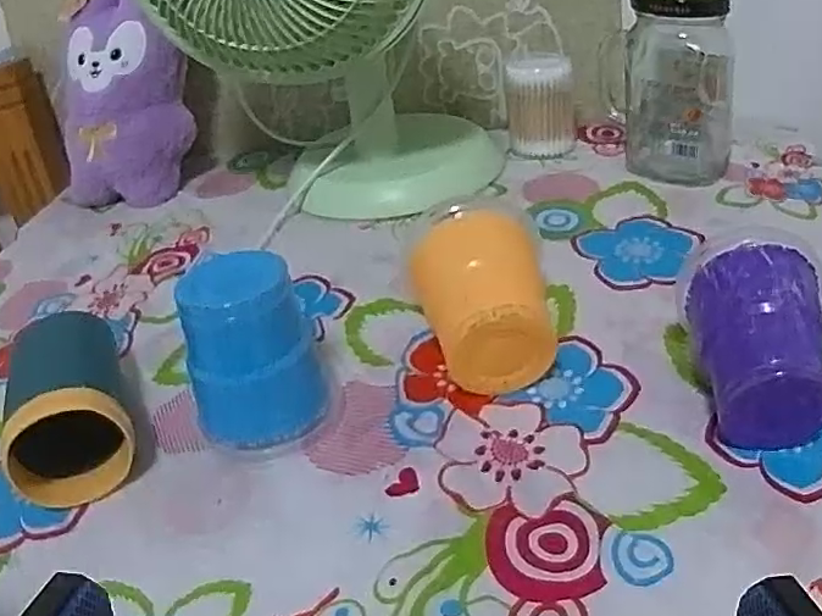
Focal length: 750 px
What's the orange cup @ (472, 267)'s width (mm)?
Maybe 58 millimetres.

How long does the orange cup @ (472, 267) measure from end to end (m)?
It comes to about 0.094 metres.

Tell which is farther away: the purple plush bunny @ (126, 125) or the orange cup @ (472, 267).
My answer is the purple plush bunny.

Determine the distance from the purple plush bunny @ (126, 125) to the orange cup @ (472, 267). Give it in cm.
Just about 39.9 centimetres.

